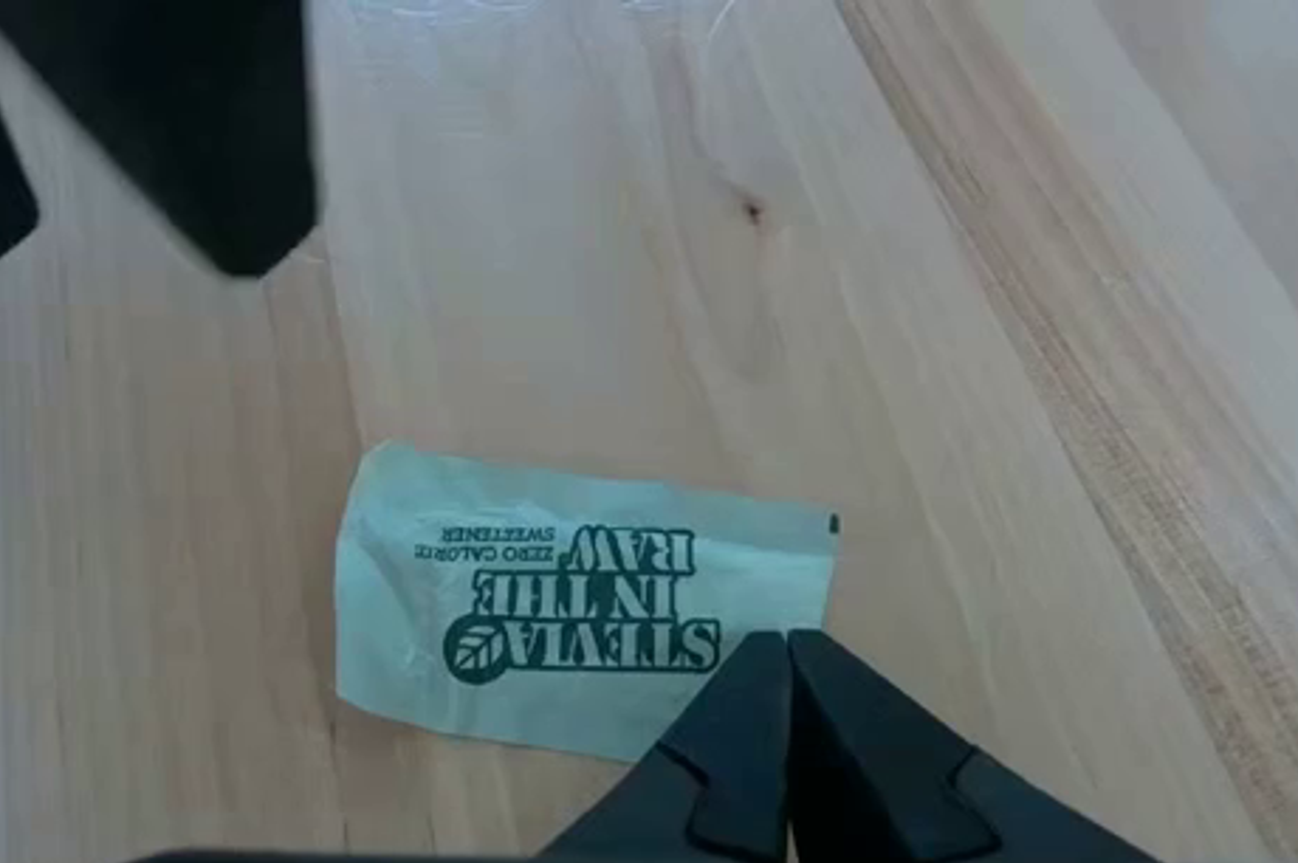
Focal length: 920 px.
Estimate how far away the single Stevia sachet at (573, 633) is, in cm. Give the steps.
Actual size ≈ 3.4 cm
Edge pixels: (556, 747), (597, 479)
Size in the image = √((597 − 556)² + (747 − 479)²) = 271 px
Distance from the camera = focal length × actual size / size in the image = 920 × 3.4 / 271 = 11.5 cm
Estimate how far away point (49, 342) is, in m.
0.128
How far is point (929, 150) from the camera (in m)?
0.148
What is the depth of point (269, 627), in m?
0.113
